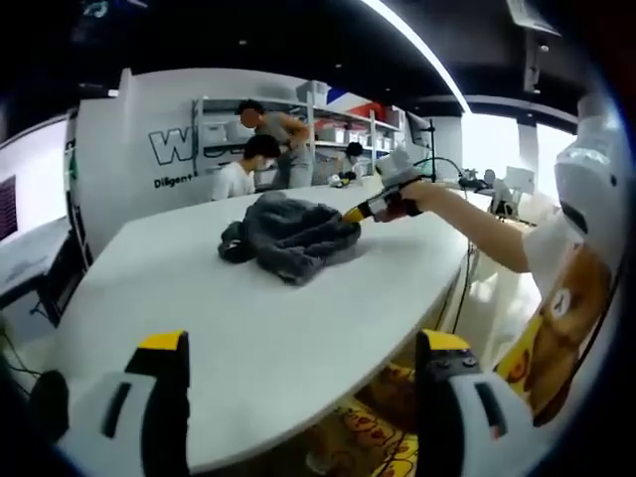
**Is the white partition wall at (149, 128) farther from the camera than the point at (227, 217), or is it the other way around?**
The white partition wall at (149, 128).

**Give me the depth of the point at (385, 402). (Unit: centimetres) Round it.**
33 cm.

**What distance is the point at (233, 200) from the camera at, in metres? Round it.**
1.14 m.

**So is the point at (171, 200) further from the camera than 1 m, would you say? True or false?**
True.

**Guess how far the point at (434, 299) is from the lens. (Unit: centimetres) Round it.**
24 cm.

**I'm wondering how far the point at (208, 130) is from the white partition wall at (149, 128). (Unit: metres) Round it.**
1.09 m.

